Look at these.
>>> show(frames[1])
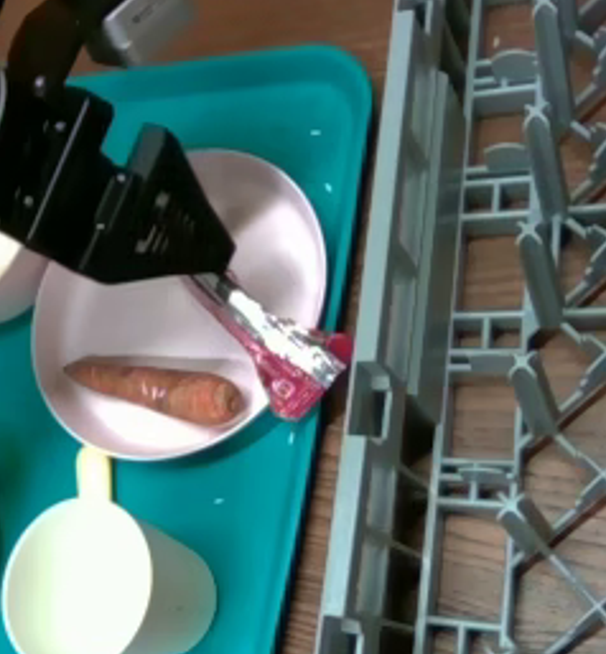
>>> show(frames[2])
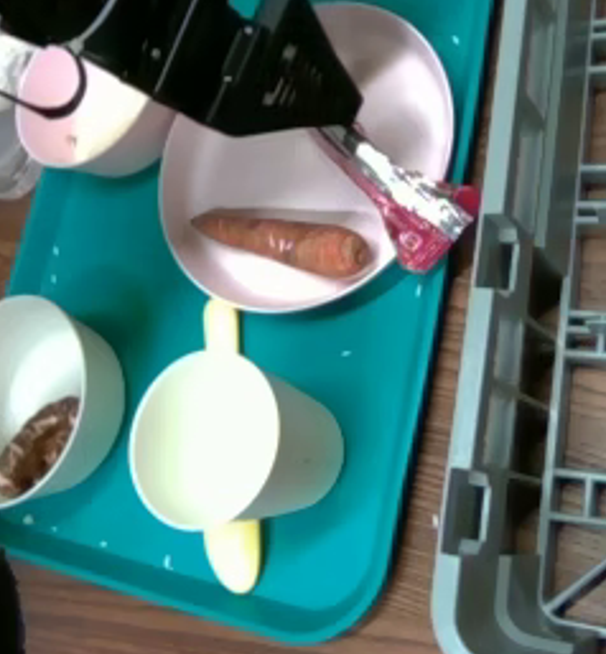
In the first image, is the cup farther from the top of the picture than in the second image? Yes
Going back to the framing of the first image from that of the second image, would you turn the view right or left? Right
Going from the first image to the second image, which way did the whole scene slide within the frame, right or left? Right
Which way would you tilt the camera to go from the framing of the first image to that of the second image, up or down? Down
